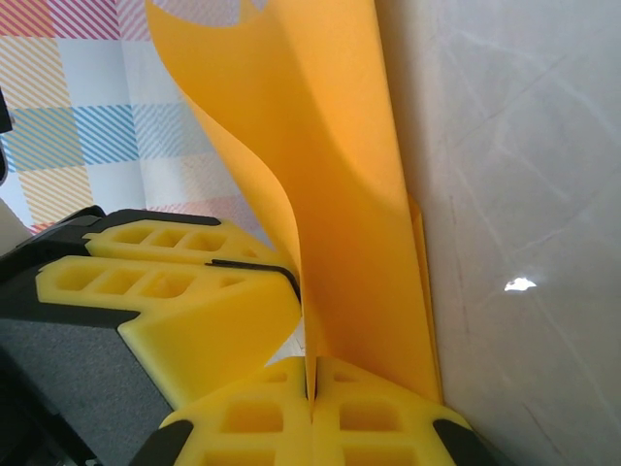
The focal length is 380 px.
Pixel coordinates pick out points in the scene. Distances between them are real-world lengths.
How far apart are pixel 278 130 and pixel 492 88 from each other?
0.051 metres

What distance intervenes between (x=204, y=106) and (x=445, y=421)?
0.089 metres

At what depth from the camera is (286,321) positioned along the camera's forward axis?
96mm

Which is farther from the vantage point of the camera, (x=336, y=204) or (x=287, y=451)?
(x=336, y=204)

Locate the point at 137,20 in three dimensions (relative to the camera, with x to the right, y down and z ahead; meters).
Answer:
(-0.145, -0.184, 0.325)

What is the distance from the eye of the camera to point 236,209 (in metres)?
0.162

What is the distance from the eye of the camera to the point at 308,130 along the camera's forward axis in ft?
0.266

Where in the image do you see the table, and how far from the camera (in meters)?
(525, 147), 0.047 meters

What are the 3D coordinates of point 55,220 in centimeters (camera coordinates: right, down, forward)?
(-39.6, -2.2, 59.8)

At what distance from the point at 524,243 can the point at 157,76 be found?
0.293 m

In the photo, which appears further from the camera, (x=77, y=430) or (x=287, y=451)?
(x=77, y=430)

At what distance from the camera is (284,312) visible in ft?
0.312

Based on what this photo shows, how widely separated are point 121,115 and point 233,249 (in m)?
0.556

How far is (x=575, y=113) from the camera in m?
0.041

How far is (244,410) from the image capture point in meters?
0.071

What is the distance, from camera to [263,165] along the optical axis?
3.57 inches

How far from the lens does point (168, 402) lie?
85 mm

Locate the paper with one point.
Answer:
(330, 147)

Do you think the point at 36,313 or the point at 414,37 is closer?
the point at 414,37

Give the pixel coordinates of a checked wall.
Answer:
(78,137)
